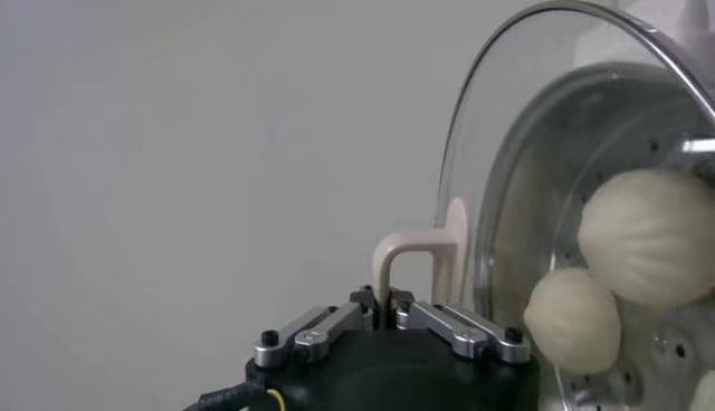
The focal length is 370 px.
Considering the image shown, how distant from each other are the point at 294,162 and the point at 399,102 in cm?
16.2

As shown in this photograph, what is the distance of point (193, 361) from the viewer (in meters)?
0.533

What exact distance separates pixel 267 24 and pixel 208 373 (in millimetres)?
497

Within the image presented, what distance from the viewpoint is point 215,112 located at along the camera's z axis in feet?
1.639

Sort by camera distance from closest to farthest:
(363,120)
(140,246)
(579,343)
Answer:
(579,343), (363,120), (140,246)

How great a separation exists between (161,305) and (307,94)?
1.204 ft

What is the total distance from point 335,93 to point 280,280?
26.8 centimetres

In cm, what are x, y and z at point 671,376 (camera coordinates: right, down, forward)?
(18.3, 9.9, 21.4)

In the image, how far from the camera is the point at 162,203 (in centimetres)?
51.5

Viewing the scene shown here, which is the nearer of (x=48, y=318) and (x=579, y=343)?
(x=579, y=343)

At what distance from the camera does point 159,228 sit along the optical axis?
20.42 inches

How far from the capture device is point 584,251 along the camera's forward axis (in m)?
0.217

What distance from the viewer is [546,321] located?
269mm

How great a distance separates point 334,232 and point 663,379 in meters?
0.367

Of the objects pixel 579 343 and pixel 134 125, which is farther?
pixel 134 125

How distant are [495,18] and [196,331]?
23.31 inches

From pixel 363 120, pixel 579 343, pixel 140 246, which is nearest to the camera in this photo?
pixel 579 343

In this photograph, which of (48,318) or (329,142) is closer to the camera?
(329,142)

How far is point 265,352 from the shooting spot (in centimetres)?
15.1

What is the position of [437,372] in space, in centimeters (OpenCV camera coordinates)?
(3.0, 6.3, 14.2)

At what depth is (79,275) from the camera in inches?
20.83

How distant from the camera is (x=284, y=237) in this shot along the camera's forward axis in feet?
1.674

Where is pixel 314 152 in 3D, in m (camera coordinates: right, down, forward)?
(-0.063, -0.076, 0.496)
